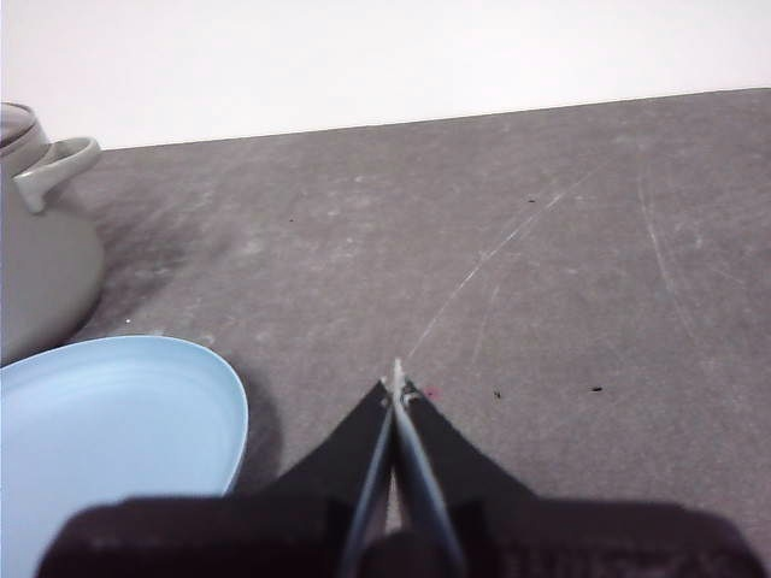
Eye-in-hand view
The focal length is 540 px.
### gripper to the plate at pixel (113,423) move?? left right up down fwd back
1. 6 inches right, 4 inches down, 5 inches forward
2. 6 inches right, 4 inches up, 5 inches forward
3. 6 inches left, 4 inches down, 5 inches forward
4. 6 inches left, 4 inches up, 5 inches forward
3

### Current distance from fingertips to the steamer at pixel (35,258)?
1. 12 inches
2. 7 inches
1

